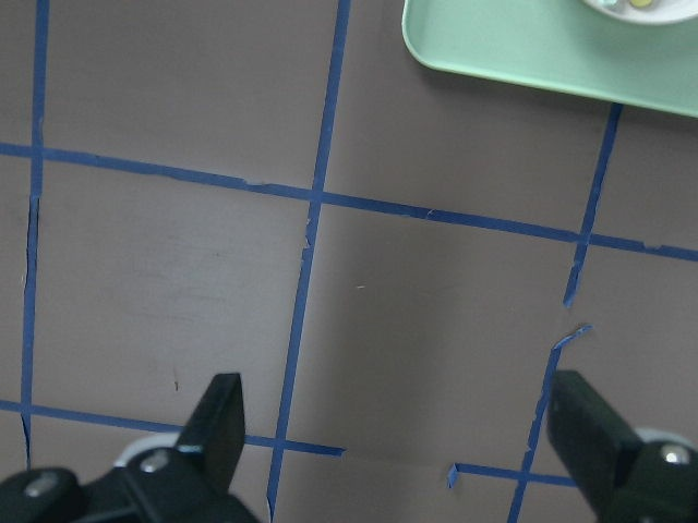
Input: my fingertips and the rectangular mint-green tray at column 561, row 46: how far apart? Use centimeters.
Output: It's 36.4cm.
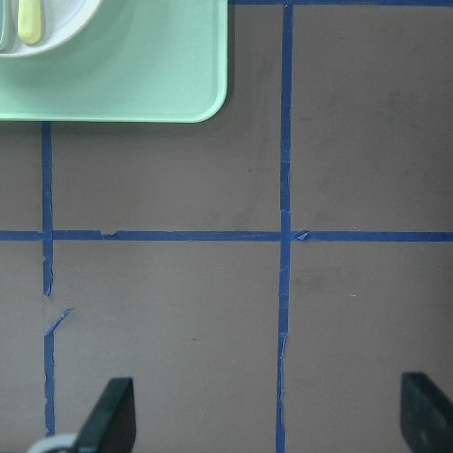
Input: my fingertips and the rectangular mint-green tray at column 147, row 61: how far apart? Use centimeters.
Output: It's 36.3cm.
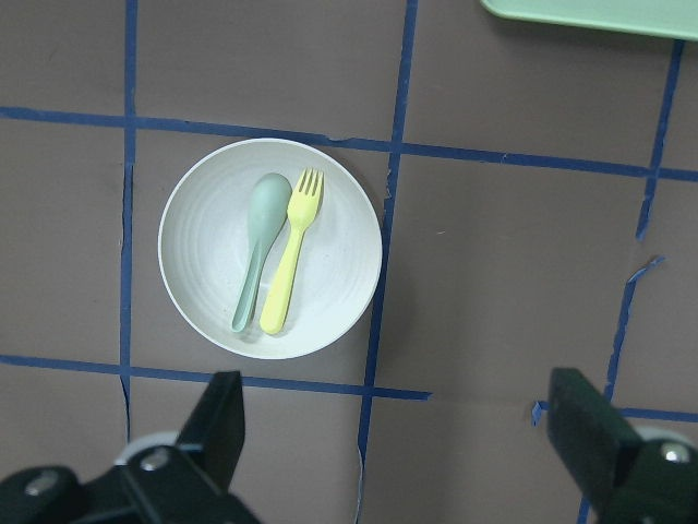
Input: my fingertips and the plate at column 202, row 239: how far apart? Use centimeters.
Output: It's 34.4cm.
